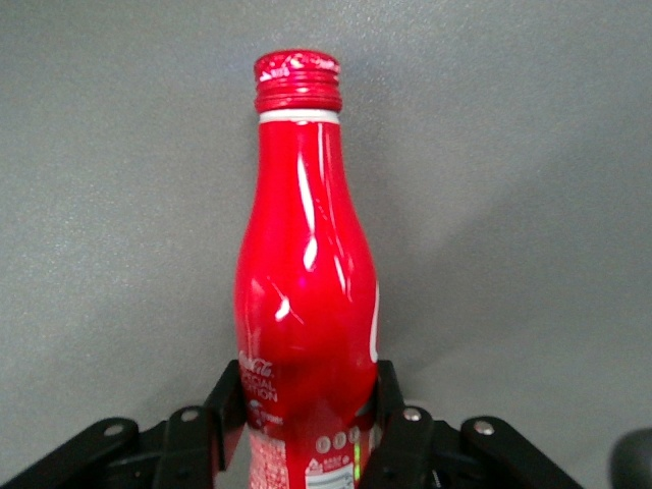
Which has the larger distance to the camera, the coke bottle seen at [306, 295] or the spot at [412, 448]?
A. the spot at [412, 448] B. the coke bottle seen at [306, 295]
B
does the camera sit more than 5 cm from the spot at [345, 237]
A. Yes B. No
A
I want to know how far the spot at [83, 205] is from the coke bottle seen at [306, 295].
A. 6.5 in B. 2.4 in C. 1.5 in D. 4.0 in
D
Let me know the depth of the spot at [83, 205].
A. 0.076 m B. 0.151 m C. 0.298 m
B
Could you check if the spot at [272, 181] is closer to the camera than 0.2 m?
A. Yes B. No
A
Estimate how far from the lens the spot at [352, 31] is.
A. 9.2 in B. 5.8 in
B
